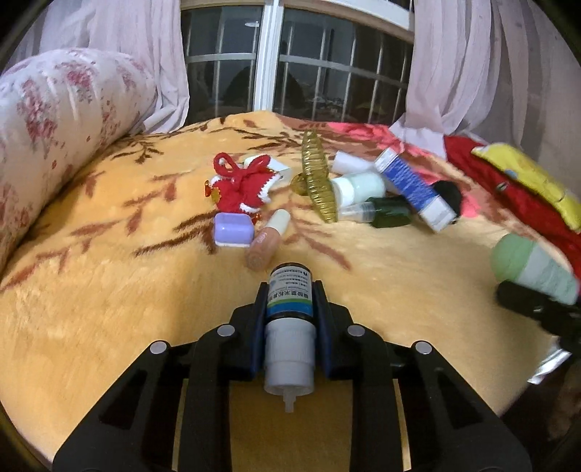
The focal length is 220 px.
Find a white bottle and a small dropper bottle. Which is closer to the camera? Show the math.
White bottle: at (352, 189), depth ≈ 23.3 cm
Small dropper bottle: at (265, 244), depth ≈ 15.6 cm
Depths: 15.6 < 23.3
Closer to the camera: small dropper bottle
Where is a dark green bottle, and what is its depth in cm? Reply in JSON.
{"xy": [390, 212], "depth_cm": 22.7}
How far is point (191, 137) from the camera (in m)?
0.411
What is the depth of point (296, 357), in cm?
7.4
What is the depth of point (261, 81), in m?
0.492
